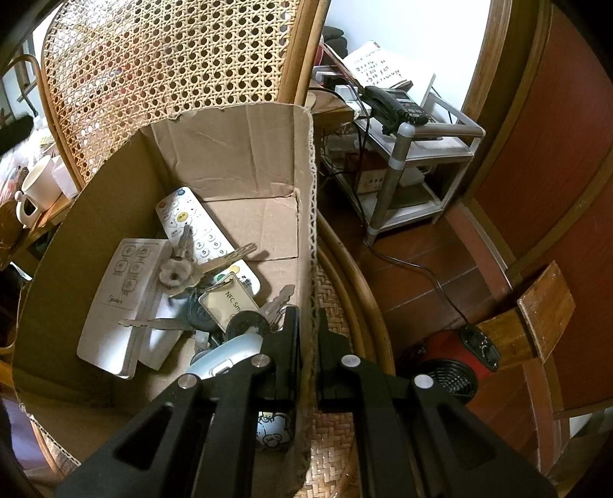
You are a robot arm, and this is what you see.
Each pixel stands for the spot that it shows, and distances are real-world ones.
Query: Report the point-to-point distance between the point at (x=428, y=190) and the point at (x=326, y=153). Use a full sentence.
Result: The 3D distance between the point at (x=428, y=190) and the point at (x=326, y=153) comes to 15.5 inches.
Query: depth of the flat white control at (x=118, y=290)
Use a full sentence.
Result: The estimated depth of the flat white control at (x=118, y=290) from the camera is 5.1 inches.
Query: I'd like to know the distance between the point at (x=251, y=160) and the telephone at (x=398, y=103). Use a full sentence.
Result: Measured in 3D, the distance from the point at (x=251, y=160) to the telephone at (x=398, y=103) is 17.8 inches.
